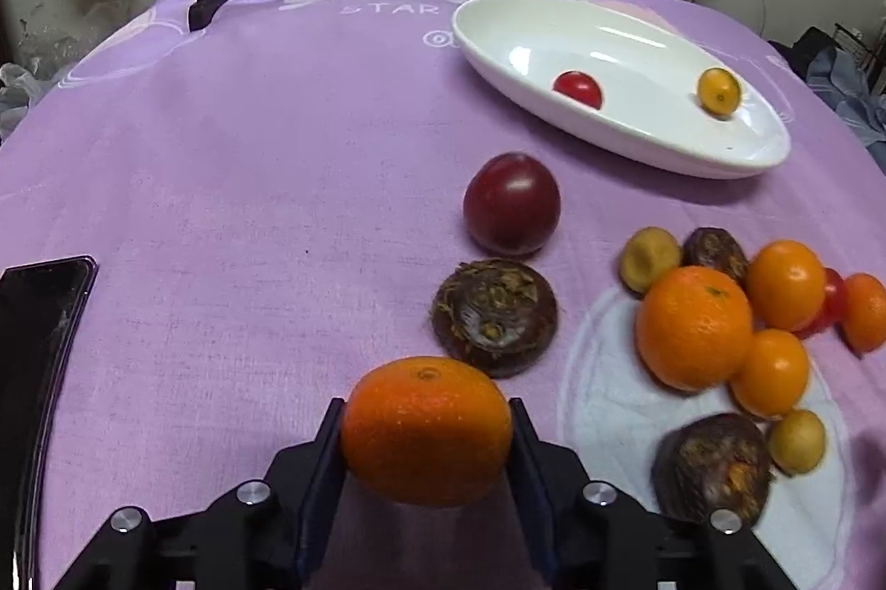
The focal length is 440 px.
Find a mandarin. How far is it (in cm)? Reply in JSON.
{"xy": [425, 430], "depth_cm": 9.5}
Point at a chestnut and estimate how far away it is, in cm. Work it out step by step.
Position in the image: (494, 318)
Opposite edges: (441, 283), (550, 343)
Size in the image = √((550 − 441)² + (343 − 283)²) = 124 px
Real size ≈ 4.1 cm
Depth = focal length × real size ÷ size in the image = 440 × 4.1 ÷ 124 = 14.5 cm
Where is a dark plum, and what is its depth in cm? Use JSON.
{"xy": [509, 203], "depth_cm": 15.1}
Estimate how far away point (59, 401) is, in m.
0.12
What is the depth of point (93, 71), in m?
0.26
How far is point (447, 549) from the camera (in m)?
0.11
